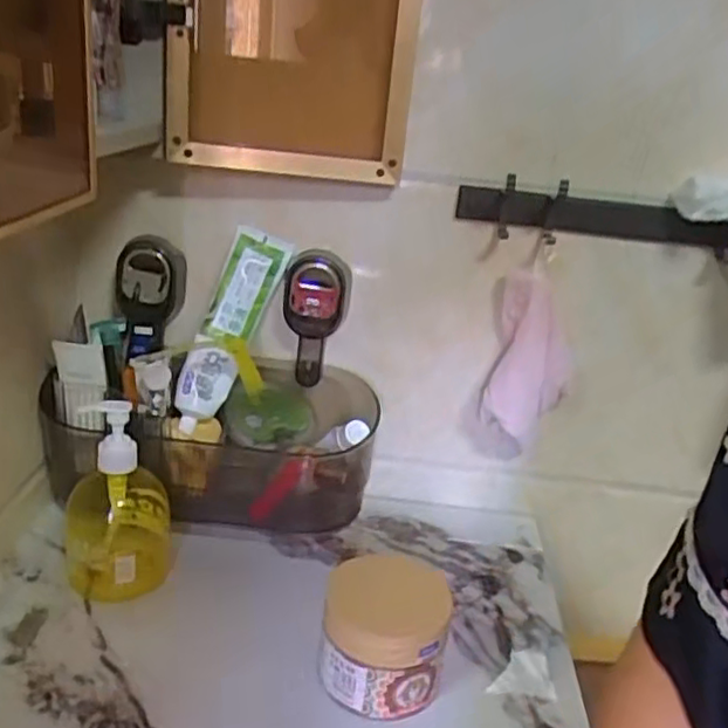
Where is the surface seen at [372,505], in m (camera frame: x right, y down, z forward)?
(0.010, 0.153, 0.806)

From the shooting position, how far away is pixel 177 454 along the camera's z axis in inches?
26.82

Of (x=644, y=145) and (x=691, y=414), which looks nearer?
(x=644, y=145)

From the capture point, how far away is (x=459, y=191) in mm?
667

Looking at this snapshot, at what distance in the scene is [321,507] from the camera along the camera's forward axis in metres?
0.700

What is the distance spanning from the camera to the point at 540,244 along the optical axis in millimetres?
688

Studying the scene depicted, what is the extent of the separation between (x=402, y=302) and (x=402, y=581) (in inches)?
11.34

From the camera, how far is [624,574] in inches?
32.38

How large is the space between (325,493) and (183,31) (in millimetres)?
424

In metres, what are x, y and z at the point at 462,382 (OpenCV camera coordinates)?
(0.101, 0.019, 0.759)

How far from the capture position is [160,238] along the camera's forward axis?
2.395ft

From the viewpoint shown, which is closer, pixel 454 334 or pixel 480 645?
pixel 480 645

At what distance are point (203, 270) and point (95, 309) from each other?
0.416ft

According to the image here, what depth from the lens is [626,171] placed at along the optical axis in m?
0.637

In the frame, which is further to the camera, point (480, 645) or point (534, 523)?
point (534, 523)

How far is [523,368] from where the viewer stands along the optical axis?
70.7cm

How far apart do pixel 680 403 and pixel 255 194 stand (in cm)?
46.2

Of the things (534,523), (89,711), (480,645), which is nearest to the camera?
(89,711)

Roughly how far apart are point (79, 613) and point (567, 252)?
518 mm

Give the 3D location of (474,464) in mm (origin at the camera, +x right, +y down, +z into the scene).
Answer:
(118, 107, 793)

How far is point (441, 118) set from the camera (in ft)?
2.116

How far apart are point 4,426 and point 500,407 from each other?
45.3cm

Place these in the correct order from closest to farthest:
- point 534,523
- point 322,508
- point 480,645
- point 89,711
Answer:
point 89,711 → point 480,645 → point 322,508 → point 534,523
